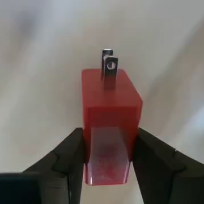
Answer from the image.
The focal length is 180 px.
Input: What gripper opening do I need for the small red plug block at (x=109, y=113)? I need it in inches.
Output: 1.0 in
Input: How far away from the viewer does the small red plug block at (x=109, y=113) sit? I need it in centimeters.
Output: 8.4 cm
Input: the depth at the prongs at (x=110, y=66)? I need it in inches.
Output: 3.6 in
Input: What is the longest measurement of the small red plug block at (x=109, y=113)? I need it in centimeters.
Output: 7.7 cm
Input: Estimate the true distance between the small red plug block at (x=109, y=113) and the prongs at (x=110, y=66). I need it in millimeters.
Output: 25 mm
